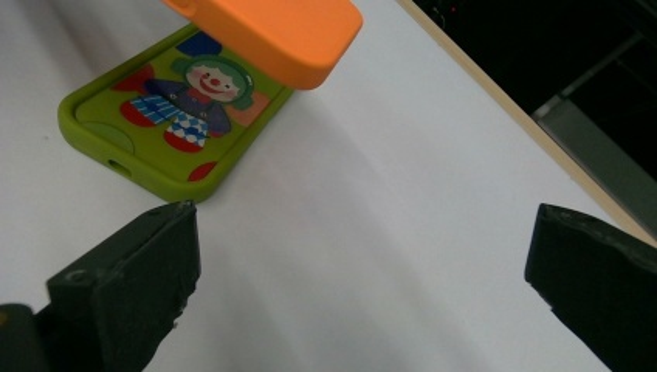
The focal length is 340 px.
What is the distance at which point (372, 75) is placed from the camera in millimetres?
291

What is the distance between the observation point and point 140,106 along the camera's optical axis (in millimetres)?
165

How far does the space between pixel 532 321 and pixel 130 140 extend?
0.247m

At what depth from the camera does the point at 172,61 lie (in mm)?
190

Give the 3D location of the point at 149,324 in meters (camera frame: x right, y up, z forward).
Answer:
(-0.035, -0.027, 0.065)

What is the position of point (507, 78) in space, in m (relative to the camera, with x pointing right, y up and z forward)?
(0.728, 0.439, 1.363)

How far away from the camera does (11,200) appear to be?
13.1 centimetres

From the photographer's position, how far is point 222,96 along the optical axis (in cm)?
19.0

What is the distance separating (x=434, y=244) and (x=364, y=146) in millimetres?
80

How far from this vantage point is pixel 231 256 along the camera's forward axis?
0.155 meters

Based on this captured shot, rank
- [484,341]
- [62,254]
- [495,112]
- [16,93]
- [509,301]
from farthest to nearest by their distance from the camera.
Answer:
1. [495,112]
2. [509,301]
3. [484,341]
4. [16,93]
5. [62,254]

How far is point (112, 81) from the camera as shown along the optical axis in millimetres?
164

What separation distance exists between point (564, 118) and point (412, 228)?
1574 millimetres

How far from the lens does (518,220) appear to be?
260 mm

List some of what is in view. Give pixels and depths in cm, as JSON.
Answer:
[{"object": "green case", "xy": [174, 117], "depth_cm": 16.9}, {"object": "orange case", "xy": [282, 30], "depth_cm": 10.3}]

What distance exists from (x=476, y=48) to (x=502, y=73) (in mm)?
200

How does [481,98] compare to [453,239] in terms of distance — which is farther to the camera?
[481,98]

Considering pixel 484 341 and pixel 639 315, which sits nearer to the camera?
pixel 639 315
